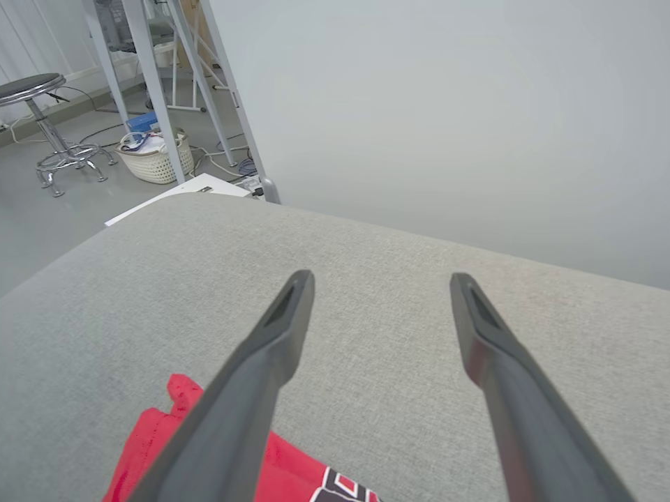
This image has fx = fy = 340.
When you look at this photo, can you tell me which of the two, the spot at (x=232, y=385) or the spot at (x=186, y=283), is positioned farther away from the camera that took it? Answer in a sentence. -> The spot at (x=186, y=283) is further away.
From the camera's point of view, is the spot at (x=367, y=208) more than 2000 millimeters away? -> no
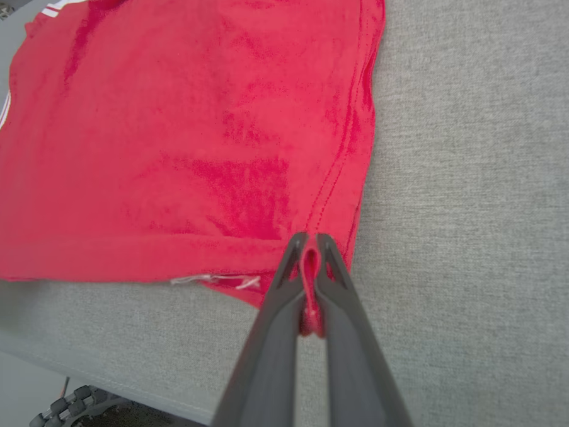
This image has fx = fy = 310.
When you look at this photo, can you tell me which of the two, the spot at (x=460, y=382) or the spot at (x=28, y=43), is positioned farther away from the camera that took it? Answer in a sentence. -> The spot at (x=28, y=43) is further away.
From the camera's point of view, is the spot at (x=501, y=304) more than 50 millimeters away? -> yes
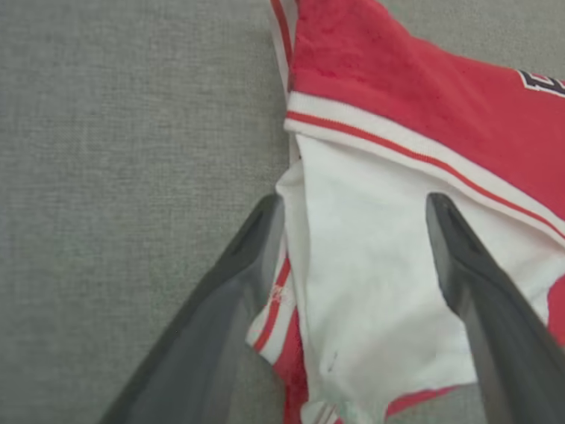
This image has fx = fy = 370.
When you look at this photo, can you tell me which of the two, the spot at (x=196, y=369) or the spot at (x=17, y=314), is positioned farther away from the camera that took it? Answer in a sentence. -> The spot at (x=17, y=314) is further away.
From the camera's point of view, is the spot at (x=189, y=72) more than 240 millimeters away? -> no
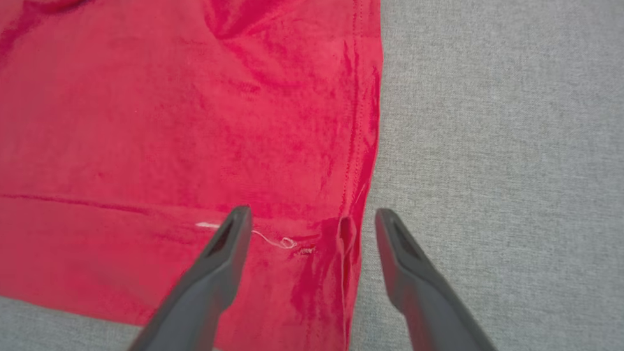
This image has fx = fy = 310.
When you look at this photo, can you tell me which of the two, the spot at (x=455, y=214) or the spot at (x=482, y=81), is positioned farther away from the camera that took it? Answer in a sentence. -> The spot at (x=482, y=81) is further away.
From the camera's point of view, is the spot at (x=125, y=311) more than 130 millimeters away? -> yes
